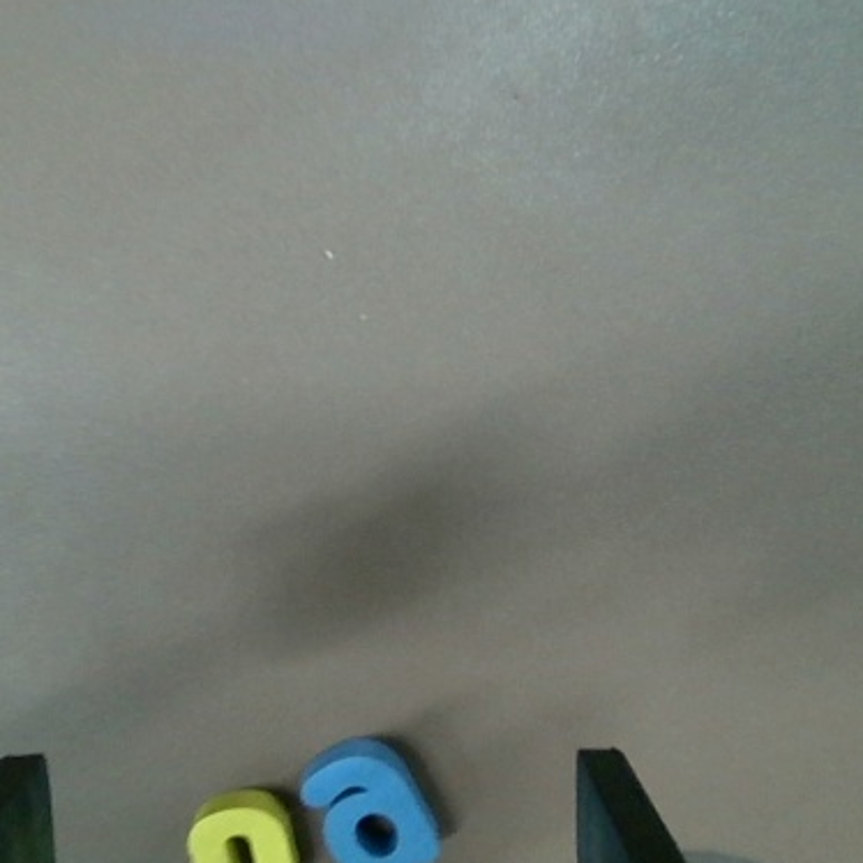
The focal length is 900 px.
From the wrist cam's point of view, where is the yellow letter relative to the gripper's aim, horizontally and vertically? Left 1.8cm, then down 3.2cm.
How much more forward travel do the fingers need to be level with the yellow letter? Around 3.8cm.
